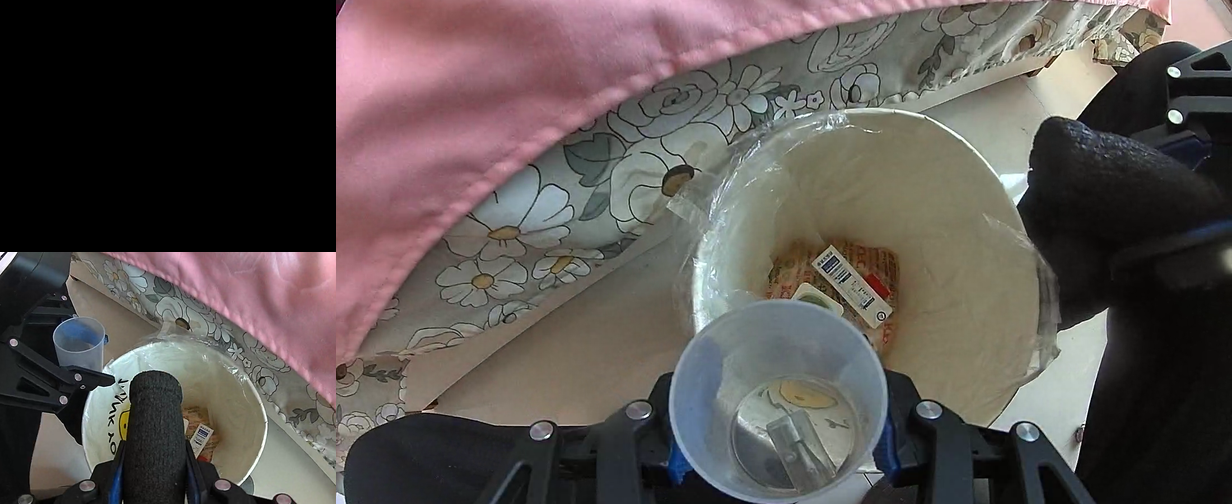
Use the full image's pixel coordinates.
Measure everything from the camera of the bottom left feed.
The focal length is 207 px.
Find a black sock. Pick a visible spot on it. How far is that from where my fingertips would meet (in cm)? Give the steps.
Where the fingertips would meet: at (155, 454), depth: about 12.9 cm
Black sock: at (154, 446), depth: about 9.1 cm
Ahead = object depth - fingertip depth = 9.1 - 12.9 = -3.8 cm
Right of the fingertips: about -0.1 cm
Down from the fingertips: about -1.4 cm
Total distance = sqrt(ahead^2 + right^2 + down^2) = sqrt((-3.8)^2 + (-0.1)^2 + (-1.4)^2) = 4.1 cm
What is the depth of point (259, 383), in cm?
25.5
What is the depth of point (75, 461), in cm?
58.8
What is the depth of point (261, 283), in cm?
12.2
